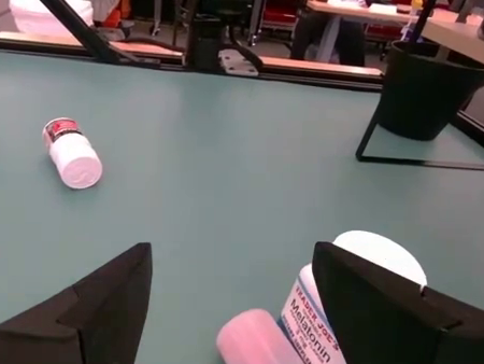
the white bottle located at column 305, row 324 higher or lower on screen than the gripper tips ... lower
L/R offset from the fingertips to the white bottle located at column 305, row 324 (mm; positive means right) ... 41
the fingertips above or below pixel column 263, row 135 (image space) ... below
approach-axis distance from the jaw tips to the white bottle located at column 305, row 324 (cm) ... 3.8
